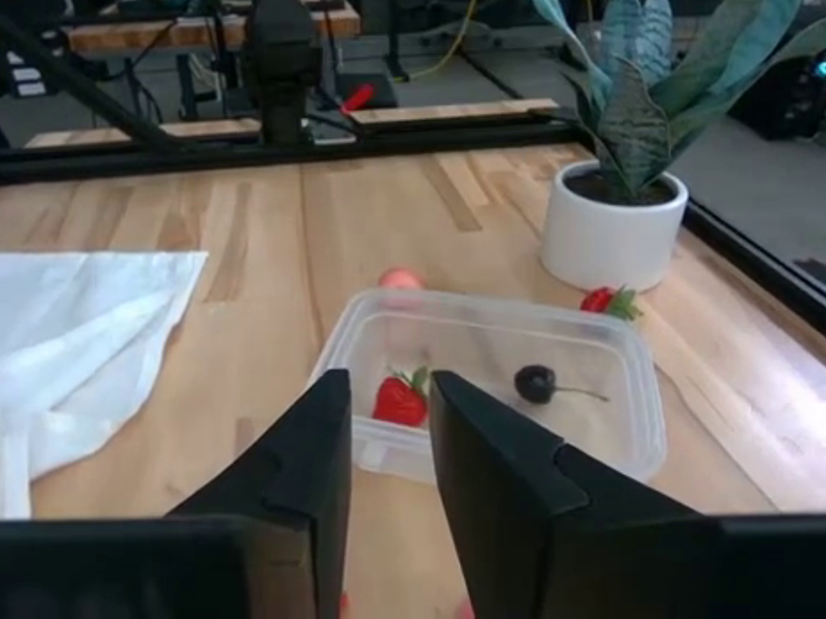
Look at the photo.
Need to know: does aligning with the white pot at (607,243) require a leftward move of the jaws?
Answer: no
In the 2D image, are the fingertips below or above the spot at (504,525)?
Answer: above
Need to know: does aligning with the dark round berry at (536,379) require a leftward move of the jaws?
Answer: no
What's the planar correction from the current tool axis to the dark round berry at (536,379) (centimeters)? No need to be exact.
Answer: right: 10 centimeters, down: 11 centimeters
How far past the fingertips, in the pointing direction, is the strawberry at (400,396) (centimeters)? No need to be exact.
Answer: around 19 centimeters
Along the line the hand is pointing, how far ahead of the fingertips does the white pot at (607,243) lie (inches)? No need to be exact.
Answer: around 13 inches
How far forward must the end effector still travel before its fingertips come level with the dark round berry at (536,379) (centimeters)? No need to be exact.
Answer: around 21 centimeters
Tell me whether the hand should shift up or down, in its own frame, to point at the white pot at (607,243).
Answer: down
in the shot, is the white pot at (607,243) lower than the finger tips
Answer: no
